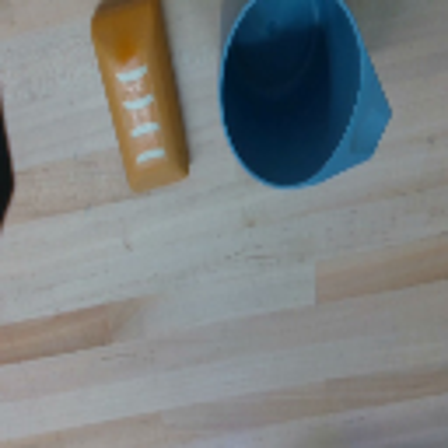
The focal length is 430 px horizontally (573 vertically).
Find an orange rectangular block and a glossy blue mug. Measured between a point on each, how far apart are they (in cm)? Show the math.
Orange rectangular block: at (141, 92), depth ≈ 29.8 cm
Glossy blue mug: at (295, 92), depth ≈ 31.6 cm
Difference across the image ≈ 10.9 cm
Depth difference = 31.6 - 29.8 = 1.8 cm
Straight-line distance = sqrt(difference across the image^2 + depth difference^2) = sqrt(10.9^2 + 1.8^2) = 11.0 cm
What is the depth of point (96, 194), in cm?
35.0
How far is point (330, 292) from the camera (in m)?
0.383
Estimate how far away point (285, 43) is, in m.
0.317
